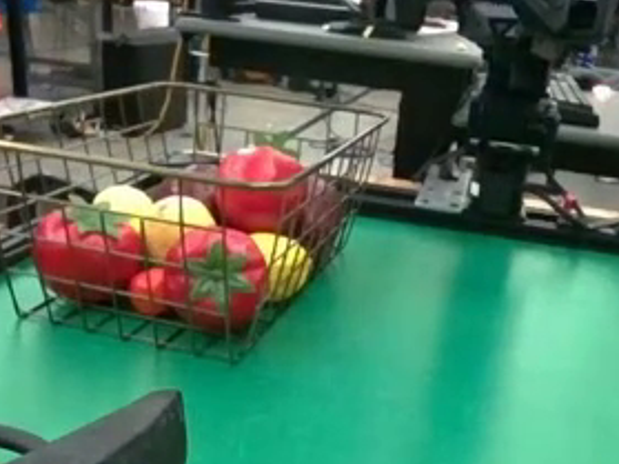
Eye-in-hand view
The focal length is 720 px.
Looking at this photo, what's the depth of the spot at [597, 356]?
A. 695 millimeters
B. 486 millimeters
B.
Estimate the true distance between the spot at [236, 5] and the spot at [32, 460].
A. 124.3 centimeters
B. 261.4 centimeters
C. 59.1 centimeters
A.
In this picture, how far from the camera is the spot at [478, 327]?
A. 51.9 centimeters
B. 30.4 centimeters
A.
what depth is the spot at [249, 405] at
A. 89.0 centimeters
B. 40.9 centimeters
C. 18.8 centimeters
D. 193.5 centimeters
B.
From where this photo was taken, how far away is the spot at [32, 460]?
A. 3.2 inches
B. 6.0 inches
A.
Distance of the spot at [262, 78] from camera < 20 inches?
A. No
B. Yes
A.
